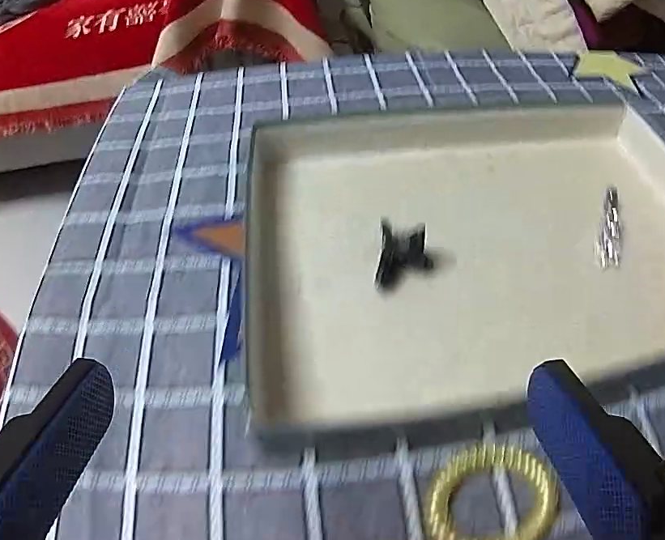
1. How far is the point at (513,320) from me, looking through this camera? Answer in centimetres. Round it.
around 24 cm
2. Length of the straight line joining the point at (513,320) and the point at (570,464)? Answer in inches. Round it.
around 6 in
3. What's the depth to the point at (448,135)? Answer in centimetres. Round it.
around 34 cm
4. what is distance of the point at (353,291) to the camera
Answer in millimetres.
around 262 mm
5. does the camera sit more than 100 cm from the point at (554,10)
no
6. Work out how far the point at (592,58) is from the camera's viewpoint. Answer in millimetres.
around 448 mm
